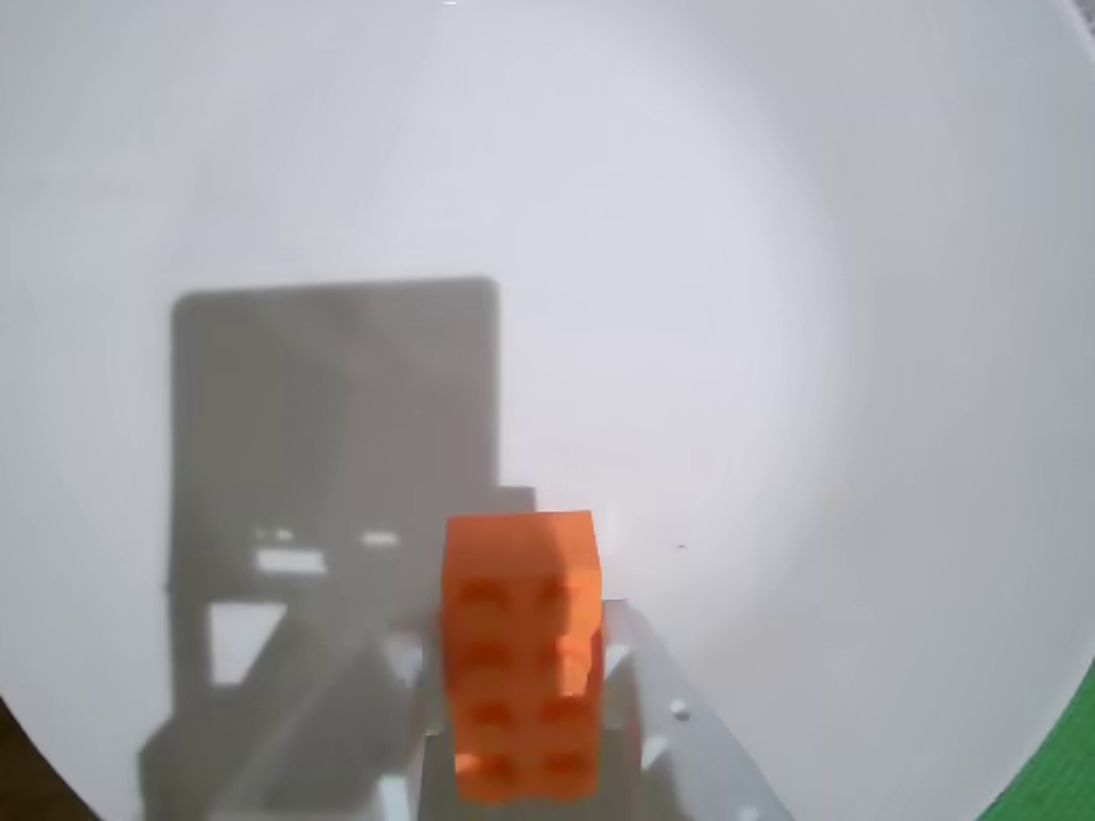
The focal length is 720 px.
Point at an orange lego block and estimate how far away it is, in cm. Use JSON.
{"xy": [521, 631], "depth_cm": 10.1}
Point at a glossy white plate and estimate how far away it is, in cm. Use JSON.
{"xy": [753, 105], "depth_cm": 11.6}
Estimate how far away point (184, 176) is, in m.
0.144
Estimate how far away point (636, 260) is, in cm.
12.3
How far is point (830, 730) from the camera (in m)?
0.103
